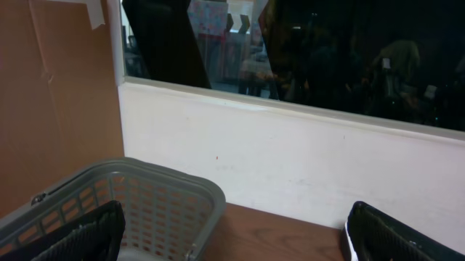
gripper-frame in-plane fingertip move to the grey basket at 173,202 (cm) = 12.8 left / 28.2 down
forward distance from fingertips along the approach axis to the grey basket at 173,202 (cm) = 30.8
